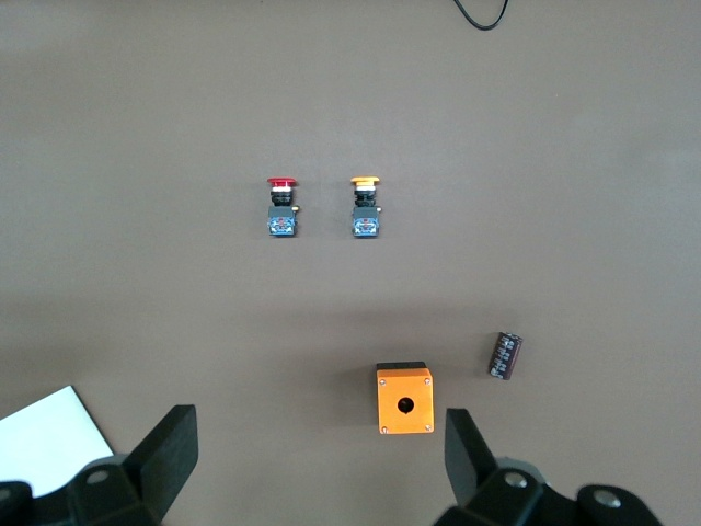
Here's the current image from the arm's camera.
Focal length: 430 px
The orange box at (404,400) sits 0.569 m from the camera.
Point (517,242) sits 0.599 m from the camera.
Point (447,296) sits 0.608 m from the camera.
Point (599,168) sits 0.586 m from the camera.
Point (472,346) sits 0.614 m from the camera.
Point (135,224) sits 0.608 m from the camera.
